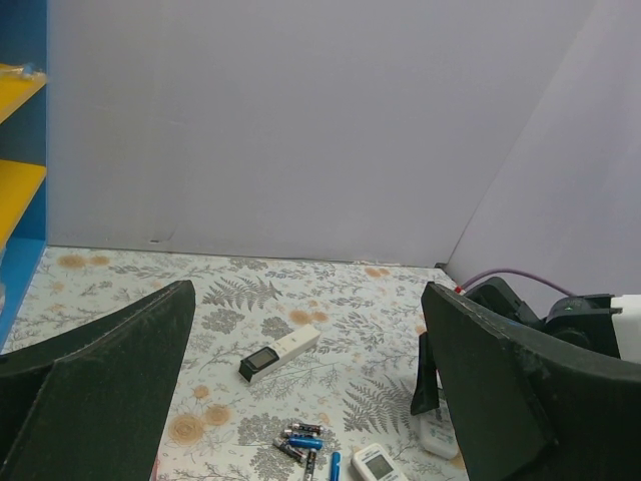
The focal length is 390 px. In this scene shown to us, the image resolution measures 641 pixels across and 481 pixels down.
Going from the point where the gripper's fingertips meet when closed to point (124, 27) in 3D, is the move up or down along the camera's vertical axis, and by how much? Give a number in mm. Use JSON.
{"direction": "up", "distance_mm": 324}

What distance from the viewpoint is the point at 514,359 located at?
0.084 m

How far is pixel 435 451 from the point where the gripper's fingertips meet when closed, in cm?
49.3

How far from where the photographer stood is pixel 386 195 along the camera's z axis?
35.62 inches

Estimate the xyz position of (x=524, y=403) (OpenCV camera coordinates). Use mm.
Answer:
(43, 33, 80)

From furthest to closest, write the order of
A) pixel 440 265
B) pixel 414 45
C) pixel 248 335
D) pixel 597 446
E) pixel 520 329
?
pixel 440 265, pixel 414 45, pixel 248 335, pixel 520 329, pixel 597 446

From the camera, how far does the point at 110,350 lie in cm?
9.0

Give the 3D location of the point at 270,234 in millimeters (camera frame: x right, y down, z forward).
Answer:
(-89, -20, 839)

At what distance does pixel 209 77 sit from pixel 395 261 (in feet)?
2.106

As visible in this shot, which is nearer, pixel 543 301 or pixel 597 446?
pixel 597 446

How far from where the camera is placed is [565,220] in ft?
2.770

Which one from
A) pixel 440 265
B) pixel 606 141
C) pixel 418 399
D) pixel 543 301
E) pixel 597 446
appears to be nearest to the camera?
pixel 597 446

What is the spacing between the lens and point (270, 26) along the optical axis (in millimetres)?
621

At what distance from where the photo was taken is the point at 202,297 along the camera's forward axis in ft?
2.168

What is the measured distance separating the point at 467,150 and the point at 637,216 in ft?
1.170

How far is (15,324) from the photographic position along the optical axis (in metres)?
0.497

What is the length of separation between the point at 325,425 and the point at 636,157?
2.485 feet

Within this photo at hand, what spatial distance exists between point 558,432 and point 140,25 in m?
0.663

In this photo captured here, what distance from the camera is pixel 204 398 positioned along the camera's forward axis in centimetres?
49.3

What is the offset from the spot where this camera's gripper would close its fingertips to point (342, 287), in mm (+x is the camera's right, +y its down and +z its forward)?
(63, 72, 679)

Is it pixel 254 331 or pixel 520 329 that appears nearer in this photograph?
pixel 520 329

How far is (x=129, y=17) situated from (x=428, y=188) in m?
0.692

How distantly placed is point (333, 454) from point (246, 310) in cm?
27.7

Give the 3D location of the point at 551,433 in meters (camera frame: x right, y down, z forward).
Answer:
(0.044, 0.035, 0.071)

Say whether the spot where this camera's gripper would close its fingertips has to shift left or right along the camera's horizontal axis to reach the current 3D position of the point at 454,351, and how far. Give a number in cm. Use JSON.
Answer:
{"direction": "right", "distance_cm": 4.4}

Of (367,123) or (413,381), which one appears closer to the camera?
(413,381)

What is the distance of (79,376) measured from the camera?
0.257 ft
